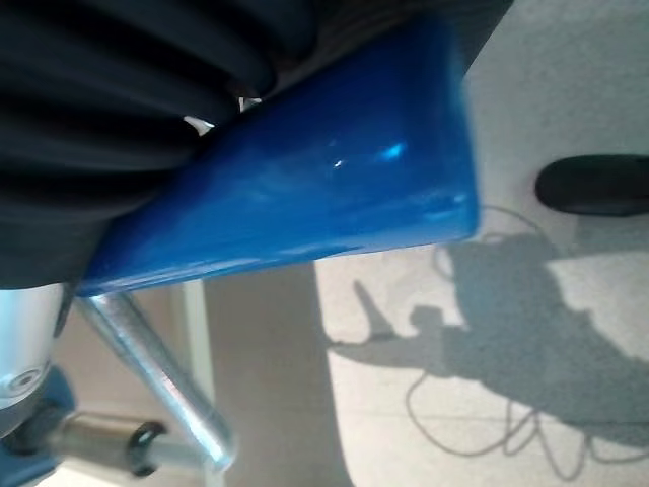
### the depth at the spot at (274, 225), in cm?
6.5

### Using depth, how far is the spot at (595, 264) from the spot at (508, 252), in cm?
9.7

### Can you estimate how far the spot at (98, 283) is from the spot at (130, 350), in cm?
4.6

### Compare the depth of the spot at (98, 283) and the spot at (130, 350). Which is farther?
spot at (130, 350)

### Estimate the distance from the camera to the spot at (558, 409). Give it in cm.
41.6

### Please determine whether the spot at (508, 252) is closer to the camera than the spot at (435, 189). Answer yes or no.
no

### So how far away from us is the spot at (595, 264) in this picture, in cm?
40.0

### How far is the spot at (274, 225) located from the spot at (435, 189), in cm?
3.1

